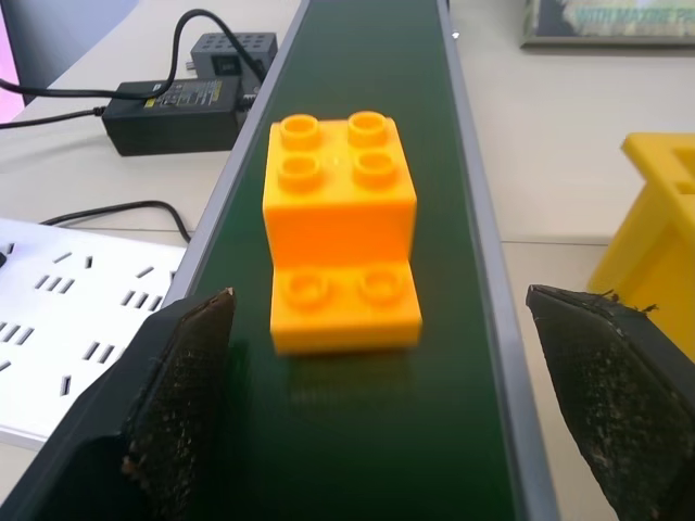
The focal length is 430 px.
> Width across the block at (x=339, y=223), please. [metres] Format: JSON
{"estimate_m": 0.032}
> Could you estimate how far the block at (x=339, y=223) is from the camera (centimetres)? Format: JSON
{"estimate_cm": 9.2}
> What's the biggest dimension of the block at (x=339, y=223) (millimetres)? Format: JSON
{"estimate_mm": 56}
